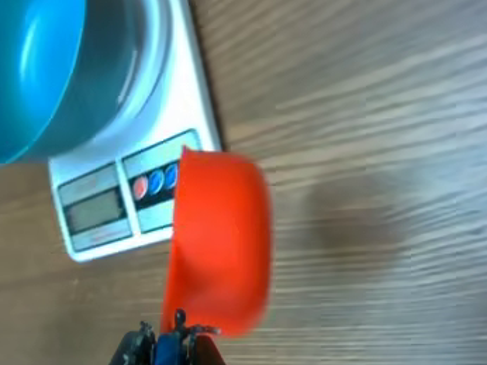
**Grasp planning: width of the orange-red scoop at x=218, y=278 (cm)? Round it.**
3 cm, roughly.

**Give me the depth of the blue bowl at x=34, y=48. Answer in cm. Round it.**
About 36 cm from the camera.

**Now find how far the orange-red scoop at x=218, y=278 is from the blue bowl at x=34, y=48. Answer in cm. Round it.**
About 29 cm.

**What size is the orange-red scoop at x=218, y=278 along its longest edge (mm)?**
Roughly 53 mm.

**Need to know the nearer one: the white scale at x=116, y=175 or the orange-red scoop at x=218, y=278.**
Should be the orange-red scoop.

